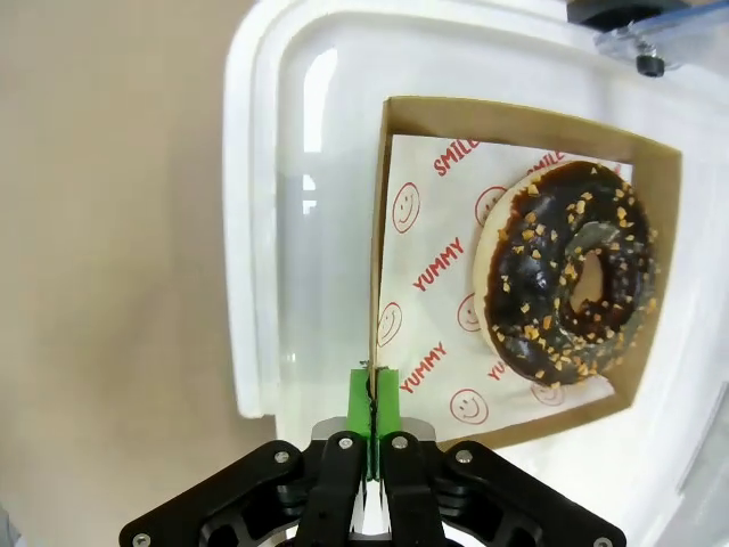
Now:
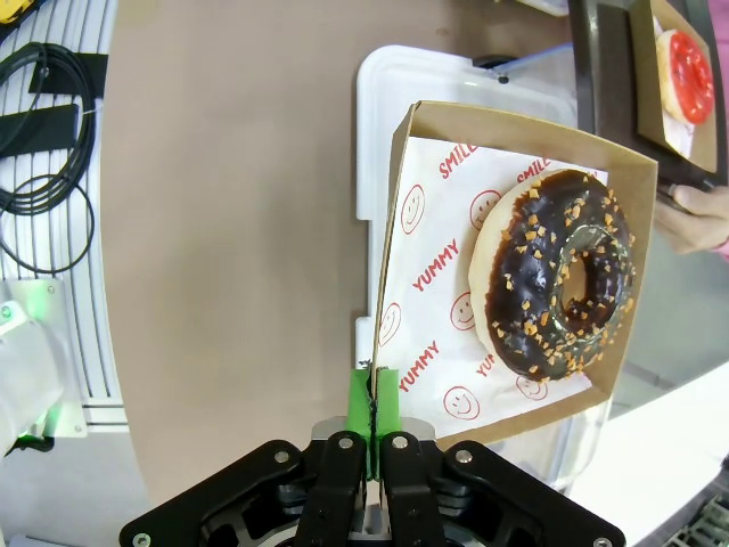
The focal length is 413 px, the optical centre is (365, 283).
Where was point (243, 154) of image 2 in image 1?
[47, 253]
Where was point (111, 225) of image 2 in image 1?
out of view
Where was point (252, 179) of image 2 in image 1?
[66, 299]
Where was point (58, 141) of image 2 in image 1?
out of view
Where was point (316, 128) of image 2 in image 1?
[164, 194]
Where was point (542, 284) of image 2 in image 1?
moved
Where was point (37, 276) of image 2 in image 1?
out of view
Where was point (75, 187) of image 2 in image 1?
out of view
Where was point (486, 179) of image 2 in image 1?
moved
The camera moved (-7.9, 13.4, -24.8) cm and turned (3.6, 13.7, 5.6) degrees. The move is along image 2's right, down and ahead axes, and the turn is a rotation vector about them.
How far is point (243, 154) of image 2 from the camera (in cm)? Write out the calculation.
Same point in image 1: (47, 253)
Lens distortion: too large to triangulate
Depth by eye ≈ 37.0 cm
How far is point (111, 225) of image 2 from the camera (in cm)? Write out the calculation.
Same point in image 1: out of view, so can't triangulate
Depth by eye ≈ 34.0 cm
